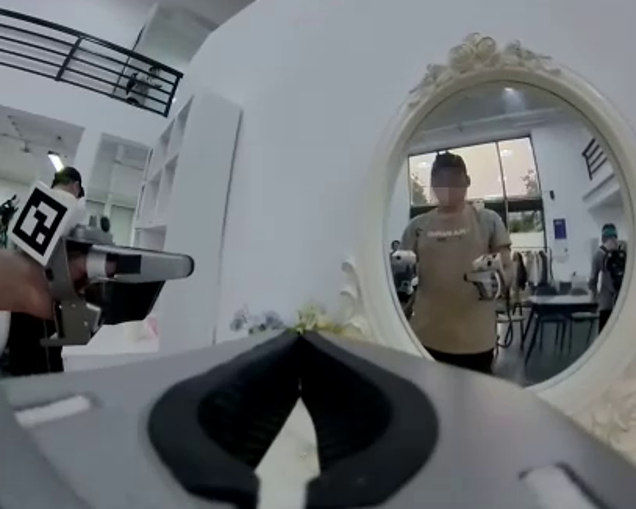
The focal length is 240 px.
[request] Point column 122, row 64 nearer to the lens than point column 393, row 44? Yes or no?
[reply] no
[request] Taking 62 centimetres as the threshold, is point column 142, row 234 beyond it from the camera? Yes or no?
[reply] yes
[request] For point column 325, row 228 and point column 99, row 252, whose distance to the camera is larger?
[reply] point column 325, row 228
